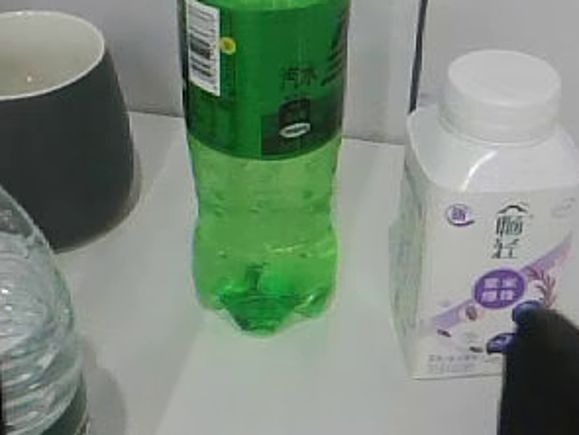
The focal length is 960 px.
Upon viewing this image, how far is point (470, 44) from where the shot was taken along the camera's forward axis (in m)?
0.472

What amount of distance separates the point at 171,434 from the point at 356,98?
0.742 ft

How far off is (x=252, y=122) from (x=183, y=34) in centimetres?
3.8

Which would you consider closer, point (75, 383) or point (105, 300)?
point (75, 383)

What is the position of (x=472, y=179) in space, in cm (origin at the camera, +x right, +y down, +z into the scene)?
(6.0, -1.3, 31.9)

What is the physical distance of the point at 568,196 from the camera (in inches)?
12.78

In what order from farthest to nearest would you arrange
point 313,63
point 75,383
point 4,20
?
point 4,20
point 313,63
point 75,383

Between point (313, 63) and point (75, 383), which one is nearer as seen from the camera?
point (75, 383)

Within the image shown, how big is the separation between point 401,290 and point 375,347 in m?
0.025

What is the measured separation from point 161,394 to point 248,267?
59 mm

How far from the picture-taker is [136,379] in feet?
1.212

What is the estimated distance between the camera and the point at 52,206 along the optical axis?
16.31 inches

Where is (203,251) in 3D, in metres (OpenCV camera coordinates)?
(-0.035, 0.014, 0.388)

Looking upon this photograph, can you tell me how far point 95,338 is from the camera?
387 millimetres

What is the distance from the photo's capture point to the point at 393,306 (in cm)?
39.8

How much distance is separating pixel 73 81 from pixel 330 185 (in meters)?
0.117

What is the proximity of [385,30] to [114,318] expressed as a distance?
198 mm

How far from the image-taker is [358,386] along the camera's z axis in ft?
1.191

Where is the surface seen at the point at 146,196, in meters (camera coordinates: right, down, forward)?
(-0.070, -0.010, 0.465)

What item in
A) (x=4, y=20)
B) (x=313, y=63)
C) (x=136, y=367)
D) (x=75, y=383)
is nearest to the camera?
(x=75, y=383)

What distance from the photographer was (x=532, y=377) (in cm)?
10.9

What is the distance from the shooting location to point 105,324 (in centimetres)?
39.3

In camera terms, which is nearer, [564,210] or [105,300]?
[564,210]
